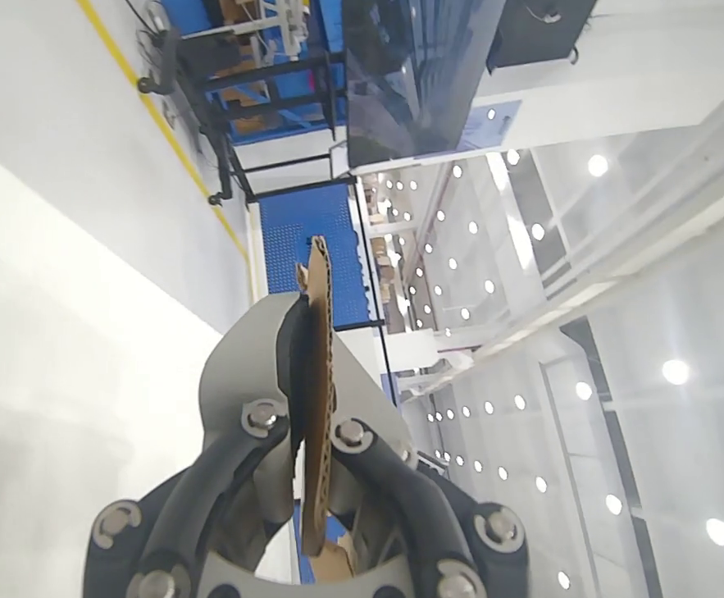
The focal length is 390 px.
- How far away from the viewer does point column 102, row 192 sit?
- 1.36 metres.
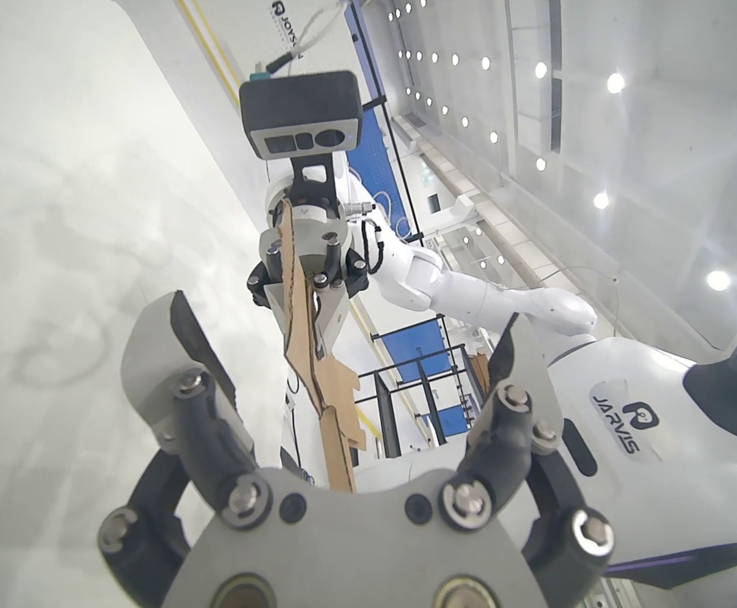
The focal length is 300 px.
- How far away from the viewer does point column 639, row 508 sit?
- 0.29 metres.
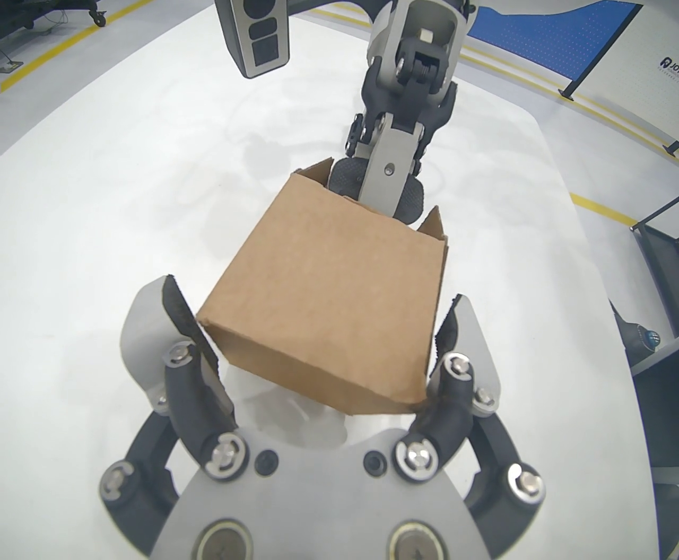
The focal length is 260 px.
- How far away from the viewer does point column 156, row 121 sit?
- 0.23 metres.
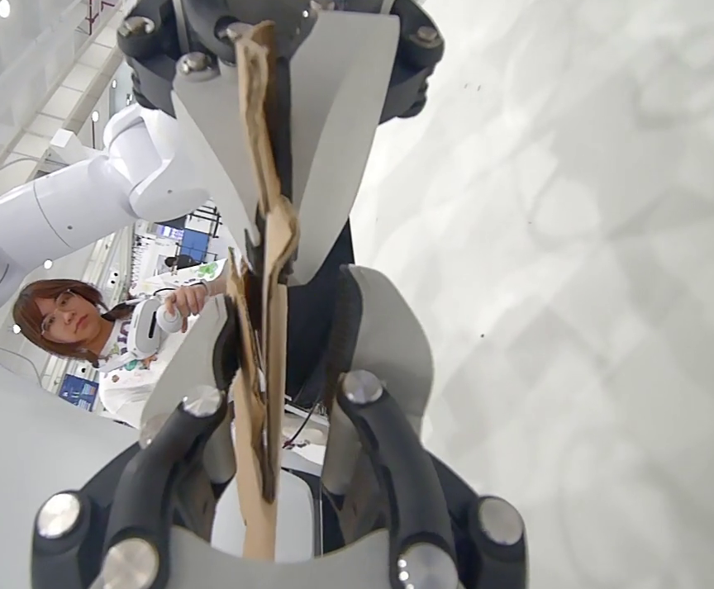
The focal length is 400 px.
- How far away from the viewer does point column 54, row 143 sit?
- 4.22 metres.
